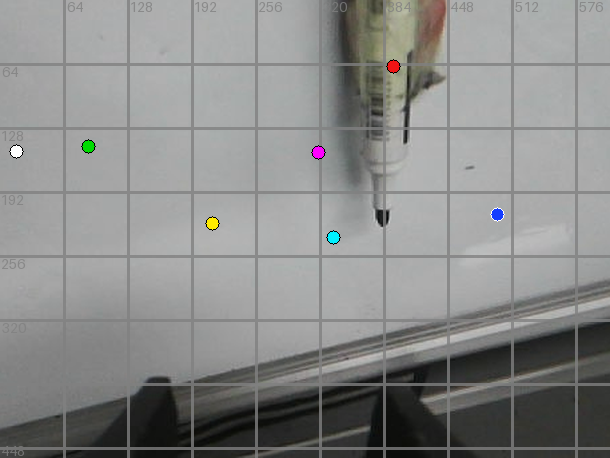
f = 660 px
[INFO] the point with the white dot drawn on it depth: 201 mm
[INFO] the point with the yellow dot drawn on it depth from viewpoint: 229 mm
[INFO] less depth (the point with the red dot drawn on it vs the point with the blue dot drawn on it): the point with the red dot drawn on it
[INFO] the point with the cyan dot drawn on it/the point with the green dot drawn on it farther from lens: the point with the cyan dot drawn on it
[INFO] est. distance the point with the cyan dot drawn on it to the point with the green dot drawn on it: 92 mm
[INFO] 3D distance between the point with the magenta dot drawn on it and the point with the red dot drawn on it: 41 mm
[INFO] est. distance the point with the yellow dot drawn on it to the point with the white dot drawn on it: 67 mm
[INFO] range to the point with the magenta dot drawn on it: 221 mm
